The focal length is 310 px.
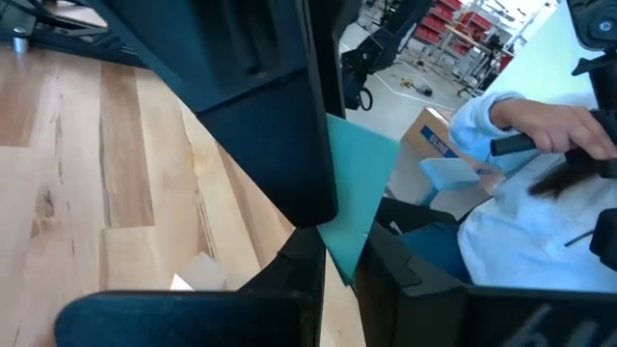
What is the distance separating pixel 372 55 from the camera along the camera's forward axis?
25.33 inches

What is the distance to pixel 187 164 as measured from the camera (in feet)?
1.208

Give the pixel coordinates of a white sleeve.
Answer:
(521, 194)

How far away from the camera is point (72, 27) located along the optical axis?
1.402 feet

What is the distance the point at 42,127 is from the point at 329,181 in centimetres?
37.3

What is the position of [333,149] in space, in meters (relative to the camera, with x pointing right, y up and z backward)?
(0.006, 0.007, -0.088)

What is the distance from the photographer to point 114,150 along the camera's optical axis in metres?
0.337

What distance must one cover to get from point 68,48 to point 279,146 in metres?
0.506

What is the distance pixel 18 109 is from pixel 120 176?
0.131 metres

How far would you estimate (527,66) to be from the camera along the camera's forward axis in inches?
92.97

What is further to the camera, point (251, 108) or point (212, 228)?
point (212, 228)

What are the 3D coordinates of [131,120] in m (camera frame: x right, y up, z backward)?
(-0.221, 0.070, -0.383)

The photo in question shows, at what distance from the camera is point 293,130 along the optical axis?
2.73 inches

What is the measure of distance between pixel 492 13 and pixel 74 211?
461.6cm

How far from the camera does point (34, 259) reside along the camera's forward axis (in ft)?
0.749

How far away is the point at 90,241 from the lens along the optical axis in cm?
25.5

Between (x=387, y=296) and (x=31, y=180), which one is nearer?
(x=387, y=296)

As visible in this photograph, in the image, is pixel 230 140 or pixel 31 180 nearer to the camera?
pixel 230 140
